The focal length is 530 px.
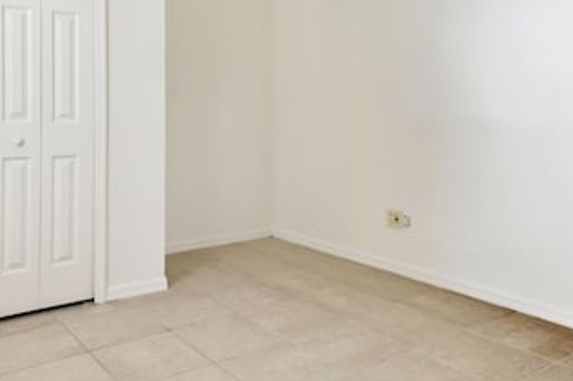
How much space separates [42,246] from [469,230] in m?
2.50

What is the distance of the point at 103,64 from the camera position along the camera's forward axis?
2.93 m

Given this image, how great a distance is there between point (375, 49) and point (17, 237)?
8.65ft

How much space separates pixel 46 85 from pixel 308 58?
221 centimetres

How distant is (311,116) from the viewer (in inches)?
171

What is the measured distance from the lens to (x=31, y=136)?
9.08ft

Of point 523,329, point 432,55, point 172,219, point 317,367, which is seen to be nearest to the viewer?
point 317,367

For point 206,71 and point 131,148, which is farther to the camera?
point 206,71

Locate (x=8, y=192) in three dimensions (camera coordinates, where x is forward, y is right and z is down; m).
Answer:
(2.73, -1.48, 0.00)

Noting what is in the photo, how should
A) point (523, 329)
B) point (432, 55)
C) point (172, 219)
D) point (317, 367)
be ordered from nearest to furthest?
1. point (317, 367)
2. point (523, 329)
3. point (432, 55)
4. point (172, 219)

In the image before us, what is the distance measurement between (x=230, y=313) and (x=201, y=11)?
8.04 feet

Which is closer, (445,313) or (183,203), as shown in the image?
(445,313)

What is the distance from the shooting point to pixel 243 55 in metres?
4.45

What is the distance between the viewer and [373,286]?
351cm

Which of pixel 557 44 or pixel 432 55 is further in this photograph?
pixel 432 55

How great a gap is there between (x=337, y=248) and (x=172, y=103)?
173cm

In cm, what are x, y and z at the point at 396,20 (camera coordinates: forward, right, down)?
(359, 76, -119)

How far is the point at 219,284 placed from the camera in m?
3.49

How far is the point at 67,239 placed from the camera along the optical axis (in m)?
2.97

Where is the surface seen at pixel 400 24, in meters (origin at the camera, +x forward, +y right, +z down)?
(3.58, 0.79, -1.16)

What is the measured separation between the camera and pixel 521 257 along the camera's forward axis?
3.10 metres

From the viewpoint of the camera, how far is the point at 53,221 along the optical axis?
2.90 m

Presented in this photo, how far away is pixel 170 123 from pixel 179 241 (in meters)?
0.94
